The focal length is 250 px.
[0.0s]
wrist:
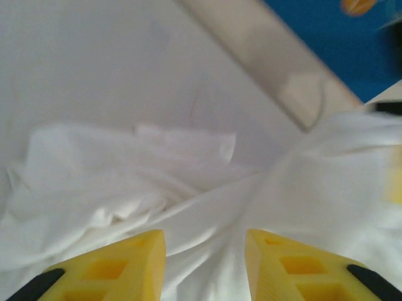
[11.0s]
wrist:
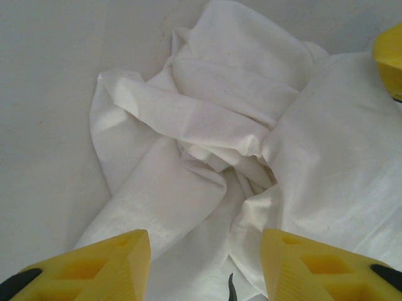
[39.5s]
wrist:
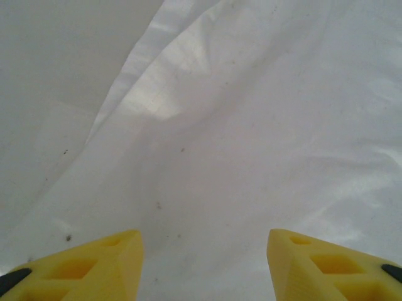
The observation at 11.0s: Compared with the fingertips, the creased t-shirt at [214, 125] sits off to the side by 0.7 centimeters right.
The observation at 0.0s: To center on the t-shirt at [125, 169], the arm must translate left.
